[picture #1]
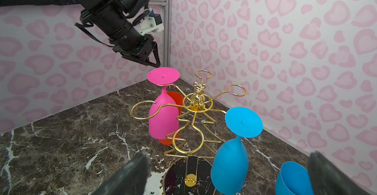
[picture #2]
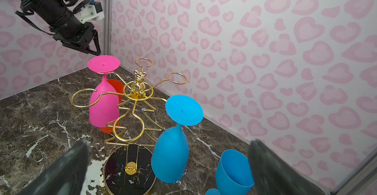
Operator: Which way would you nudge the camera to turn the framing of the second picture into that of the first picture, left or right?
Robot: left
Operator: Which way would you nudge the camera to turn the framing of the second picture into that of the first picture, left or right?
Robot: left
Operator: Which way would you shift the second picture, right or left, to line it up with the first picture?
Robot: right
